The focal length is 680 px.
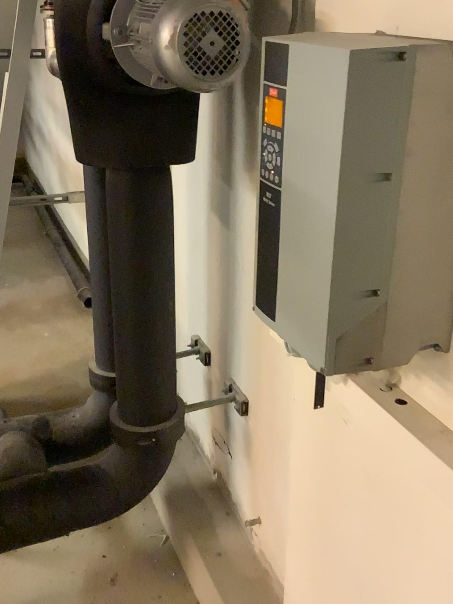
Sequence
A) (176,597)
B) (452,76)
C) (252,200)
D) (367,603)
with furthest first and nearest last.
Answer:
(176,597)
(252,200)
(367,603)
(452,76)

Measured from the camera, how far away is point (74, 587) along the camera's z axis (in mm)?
1946

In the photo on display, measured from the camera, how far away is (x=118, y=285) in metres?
1.59

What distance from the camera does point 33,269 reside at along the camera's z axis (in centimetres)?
401

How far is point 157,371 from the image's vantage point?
169 centimetres

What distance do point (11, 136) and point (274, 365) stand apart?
1.22m

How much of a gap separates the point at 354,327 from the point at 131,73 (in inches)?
23.1

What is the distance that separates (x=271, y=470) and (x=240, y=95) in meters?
0.92

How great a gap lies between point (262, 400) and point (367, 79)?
1.10m

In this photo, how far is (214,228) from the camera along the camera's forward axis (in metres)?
1.89

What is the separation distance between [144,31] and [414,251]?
55 centimetres

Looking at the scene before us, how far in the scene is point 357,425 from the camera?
3.95ft

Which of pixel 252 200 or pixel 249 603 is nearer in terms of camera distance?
pixel 252 200

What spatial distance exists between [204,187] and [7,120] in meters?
0.75

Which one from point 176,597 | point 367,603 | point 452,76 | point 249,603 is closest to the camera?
point 452,76

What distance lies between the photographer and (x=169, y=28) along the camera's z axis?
1018 mm

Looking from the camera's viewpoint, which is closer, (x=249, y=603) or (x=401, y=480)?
(x=401, y=480)

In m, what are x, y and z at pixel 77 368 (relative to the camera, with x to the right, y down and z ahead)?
(-0.65, 0.29, 2.99)

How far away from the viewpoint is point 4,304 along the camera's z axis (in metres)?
3.55

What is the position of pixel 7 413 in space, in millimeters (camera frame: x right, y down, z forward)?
(-839, 424, 2669)

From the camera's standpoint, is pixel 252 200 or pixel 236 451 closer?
pixel 252 200

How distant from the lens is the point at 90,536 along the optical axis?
7.01 feet

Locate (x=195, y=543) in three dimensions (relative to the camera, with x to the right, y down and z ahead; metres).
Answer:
(-0.09, 0.68, 1.98)
